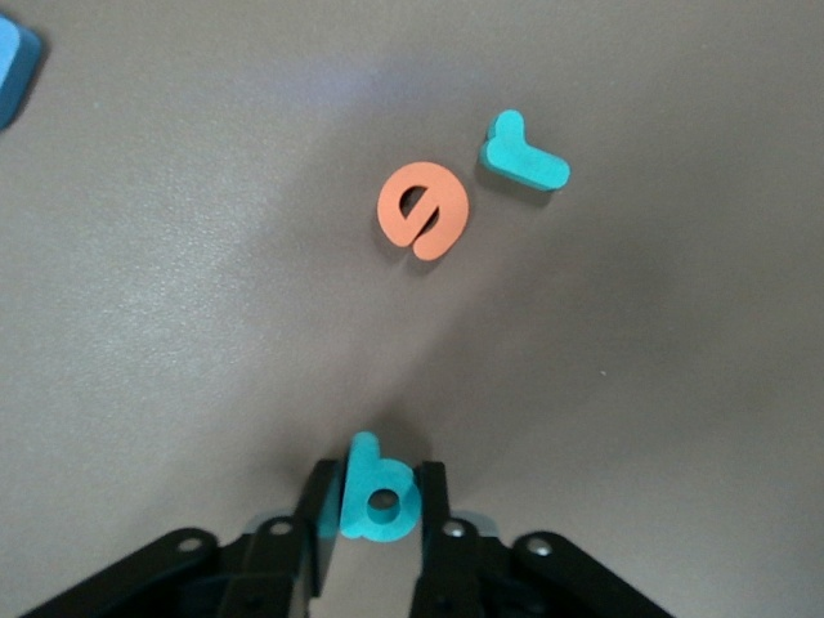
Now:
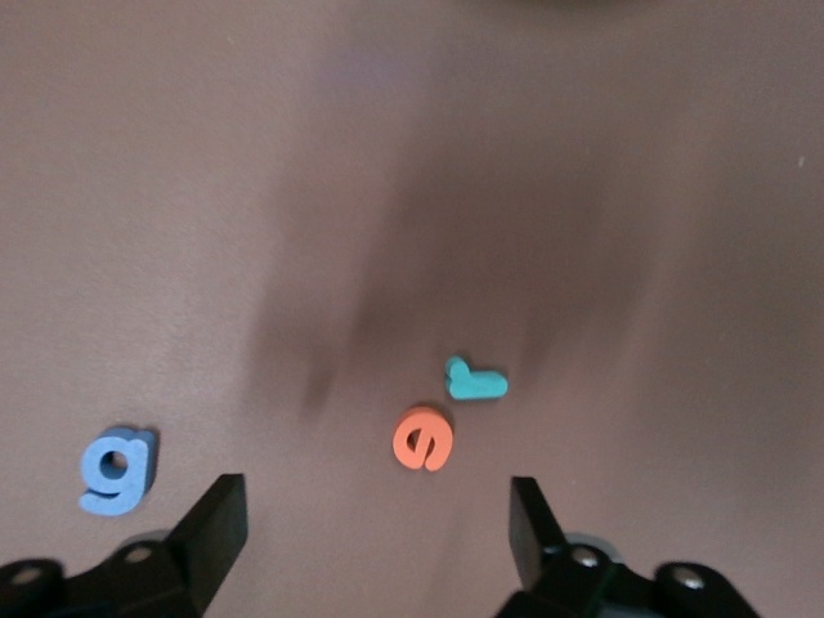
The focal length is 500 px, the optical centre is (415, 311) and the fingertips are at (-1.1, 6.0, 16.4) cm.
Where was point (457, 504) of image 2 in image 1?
[438, 329]
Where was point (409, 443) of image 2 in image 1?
[402, 203]
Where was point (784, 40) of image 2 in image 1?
out of view
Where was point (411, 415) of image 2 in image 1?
[418, 162]
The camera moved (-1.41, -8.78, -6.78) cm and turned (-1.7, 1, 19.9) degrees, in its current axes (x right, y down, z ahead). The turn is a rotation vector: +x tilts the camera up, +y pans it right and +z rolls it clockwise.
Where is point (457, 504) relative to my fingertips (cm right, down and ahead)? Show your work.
Same point in image 1: (438, 329)
Lens distortion: small
Corrected for the turn = (438, 329) rotated by (1.7, -1, -19.9) degrees = (432, 307)
Shift in y = 307 - 504 = -197 px
Pixels from centre = 307 - 311 = -4 px
Depth = (focal length · move down - pixels from centre · move ahead) / shift = (500 · (-8.78) - (-4) · (-6.78)) / (-197) = (-4390 - 27.12) / (-197) = -4417.12 / (-197) = 22.4 cm
Right of the camera = (x - centre x) · depth / focal length = (457 - 415) · 22.4 / 500 = 1.9 cm
Down from the camera = (y - centre y) · depth / focal length = (504 - 311) · 22.4 / 500 = 8.6 cm
From the fingertips = (right, down, depth) - fingertips = (1.9, 8.6, 22.4) - (-1.1, 6.0, 16.4) = (3.0, 2.6, 6.0) cm
Between the fingers? no
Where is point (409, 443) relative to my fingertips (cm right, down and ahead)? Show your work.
Same point in image 1: (402, 203)
Lens distortion: small
Corrected for the turn = (402, 203) rotated by (1.7, -1, -19.9) degrees = (354, 200)
Shift in y = 200 - 443 = -243 px
Pixels from centre = 200 - 311 = -111 px
Depth = (focal length · move down - pixels from centre · move ahead) / shift = (500 · (-8.78) - (-111) · (-6.78)) / (-243) = (-4390 - 752.58) / (-243) = -5142.58 / (-243) = 21.2 cm
Right of the camera = (x - centre x) · depth / focal length = (409 - 415) · 21.2 / 500 = -0.3 cm
Down from the camera = (y - centre y) · depth / focal length = (443 - 311) · 21.2 / 500 = 5.6 cm
From the fingertips = (right, down, depth) - fingertips = (-0.3, 5.6, 21.2) - (-1.1, 6.0, 16.4) = (0.8, -0.4, 4.8) cm
Between the fingers? no
